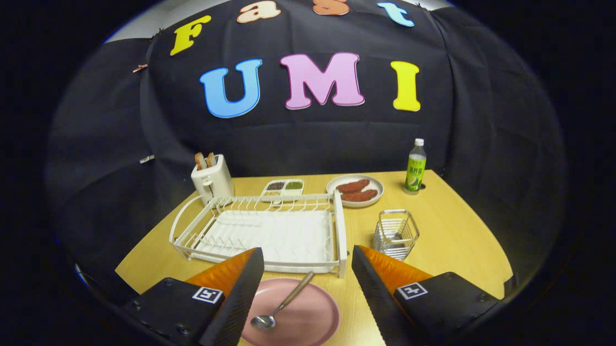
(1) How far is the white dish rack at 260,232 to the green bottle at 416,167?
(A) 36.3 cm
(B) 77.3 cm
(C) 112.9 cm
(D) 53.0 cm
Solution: D
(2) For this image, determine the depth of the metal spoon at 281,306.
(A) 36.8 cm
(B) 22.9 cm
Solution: B
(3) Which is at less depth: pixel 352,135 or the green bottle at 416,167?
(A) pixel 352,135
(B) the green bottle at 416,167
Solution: B
